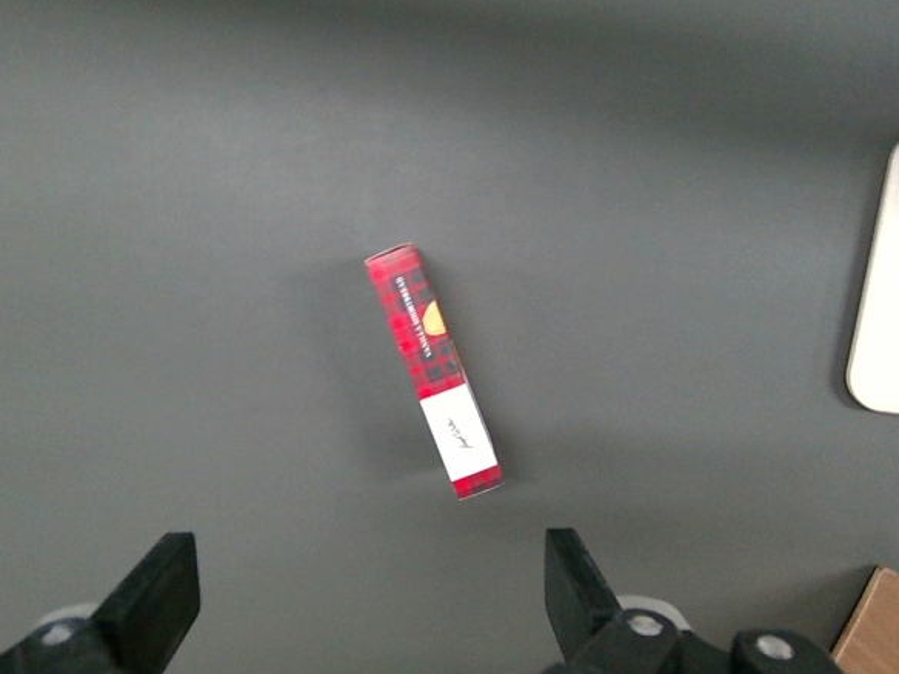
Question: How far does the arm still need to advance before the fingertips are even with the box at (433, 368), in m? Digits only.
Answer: 0.324

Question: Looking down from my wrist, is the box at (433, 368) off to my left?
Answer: no

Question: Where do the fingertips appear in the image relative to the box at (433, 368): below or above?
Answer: below

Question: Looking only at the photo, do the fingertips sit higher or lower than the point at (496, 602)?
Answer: higher

